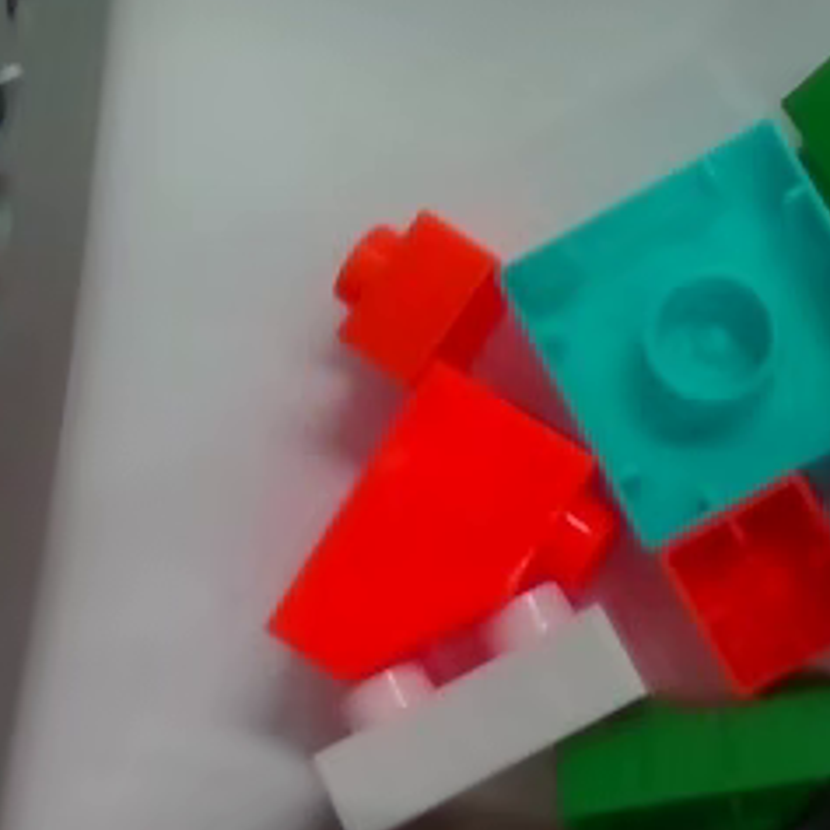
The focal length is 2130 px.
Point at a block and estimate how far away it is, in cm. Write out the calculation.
Location: (768, 407)
Edges: (636, 193), (794, 470)
Apparent size = √((794 - 636)² + (470 - 193)²) = 319 px
True size ≈ 3.1 cm
Depth = focal length × true size / apparent size = 2130 × 3.1 / 319 = 20.7 cm
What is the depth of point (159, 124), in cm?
23.0
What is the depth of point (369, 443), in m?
0.220
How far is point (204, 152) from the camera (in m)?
0.228
